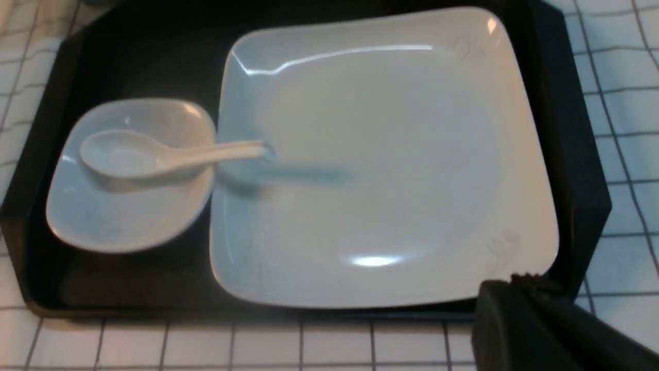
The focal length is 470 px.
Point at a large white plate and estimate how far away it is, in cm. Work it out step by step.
Location: (397, 212)
Edge pixels: (216, 181), (538, 144)
Size in the image = √((538 - 216)² + (181 - 144)²) = 324 px
Real size ≈ 25.2 cm
Depth = focal length × real size / size in the image = 470 × 25.2 / 324 = 36.6 cm
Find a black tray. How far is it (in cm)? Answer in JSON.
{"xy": [150, 53], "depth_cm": 45.4}
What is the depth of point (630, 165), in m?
0.354
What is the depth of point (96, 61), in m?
0.443
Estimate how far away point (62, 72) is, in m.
0.420
